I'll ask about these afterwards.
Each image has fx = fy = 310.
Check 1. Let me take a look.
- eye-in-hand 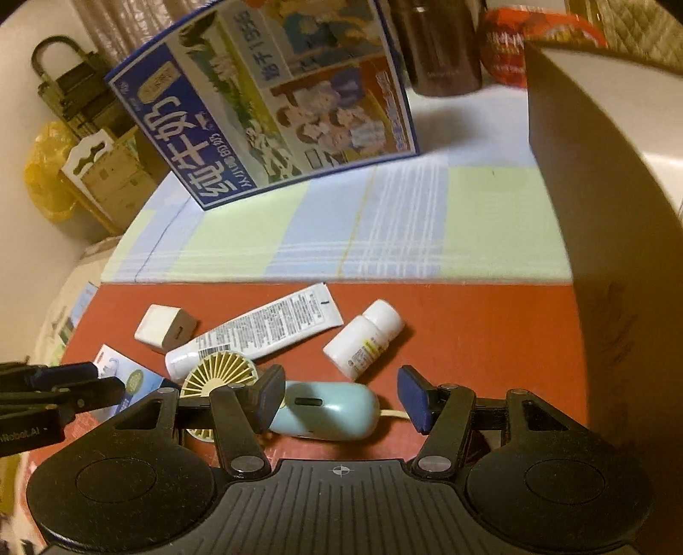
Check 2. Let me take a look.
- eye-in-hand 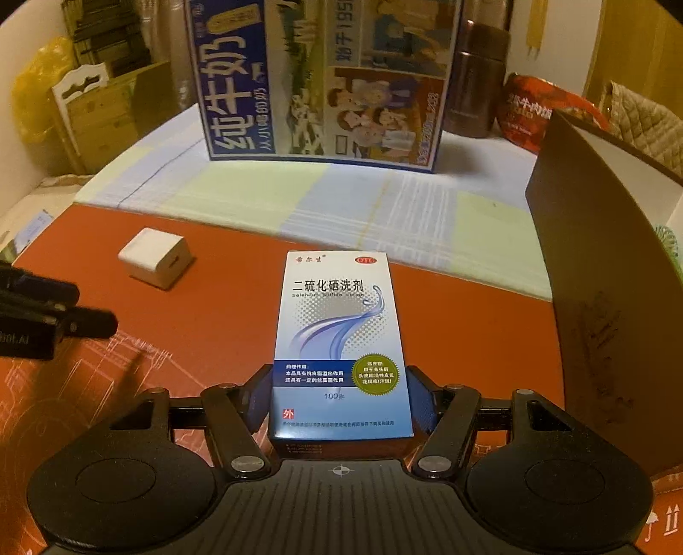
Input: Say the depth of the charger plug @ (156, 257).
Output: 216 mm
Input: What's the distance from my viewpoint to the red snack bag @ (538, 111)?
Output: 375 mm
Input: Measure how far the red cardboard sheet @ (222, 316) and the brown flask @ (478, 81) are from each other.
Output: 461 mm
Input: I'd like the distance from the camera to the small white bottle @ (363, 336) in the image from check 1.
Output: 182 mm
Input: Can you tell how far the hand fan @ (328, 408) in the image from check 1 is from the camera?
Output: 157 mm
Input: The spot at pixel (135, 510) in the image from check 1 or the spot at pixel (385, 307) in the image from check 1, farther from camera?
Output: the spot at pixel (385, 307) in the image from check 1
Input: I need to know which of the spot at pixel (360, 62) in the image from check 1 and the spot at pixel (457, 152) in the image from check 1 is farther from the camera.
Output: the spot at pixel (457, 152) in the image from check 1
